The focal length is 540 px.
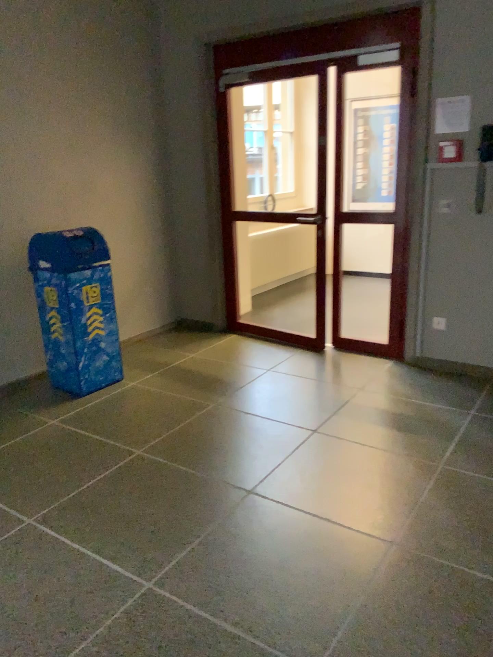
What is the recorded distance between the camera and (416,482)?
8.38 feet

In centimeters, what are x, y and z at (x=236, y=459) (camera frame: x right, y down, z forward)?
(-5, 72, 282)

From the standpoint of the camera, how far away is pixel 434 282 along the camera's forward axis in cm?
380

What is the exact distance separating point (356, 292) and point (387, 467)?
7.34 feet

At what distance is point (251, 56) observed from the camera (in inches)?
165

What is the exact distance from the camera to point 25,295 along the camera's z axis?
12.6 feet

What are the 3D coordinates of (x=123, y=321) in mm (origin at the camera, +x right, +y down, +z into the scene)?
(-1040, -4, 4617)

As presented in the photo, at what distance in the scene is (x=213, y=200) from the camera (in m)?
4.71

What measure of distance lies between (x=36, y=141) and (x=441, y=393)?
321cm

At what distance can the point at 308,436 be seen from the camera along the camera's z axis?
3.02 m

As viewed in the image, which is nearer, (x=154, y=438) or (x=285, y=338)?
(x=154, y=438)

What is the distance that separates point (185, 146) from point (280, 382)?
2.30 meters

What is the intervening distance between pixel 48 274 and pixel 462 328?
110 inches

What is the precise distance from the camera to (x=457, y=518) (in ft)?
7.54

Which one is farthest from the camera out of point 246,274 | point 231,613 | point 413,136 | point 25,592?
point 246,274

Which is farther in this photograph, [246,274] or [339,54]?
[246,274]

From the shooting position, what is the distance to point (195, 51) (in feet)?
14.6

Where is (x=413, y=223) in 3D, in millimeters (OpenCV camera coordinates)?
(1171, -684, 3783)

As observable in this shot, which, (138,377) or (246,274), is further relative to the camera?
(246,274)

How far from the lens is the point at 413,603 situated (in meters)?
1.86

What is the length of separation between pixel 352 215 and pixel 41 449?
269 cm

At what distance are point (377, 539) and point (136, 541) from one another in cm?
98

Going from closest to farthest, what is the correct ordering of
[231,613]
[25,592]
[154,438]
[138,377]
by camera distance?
[231,613] → [25,592] → [154,438] → [138,377]
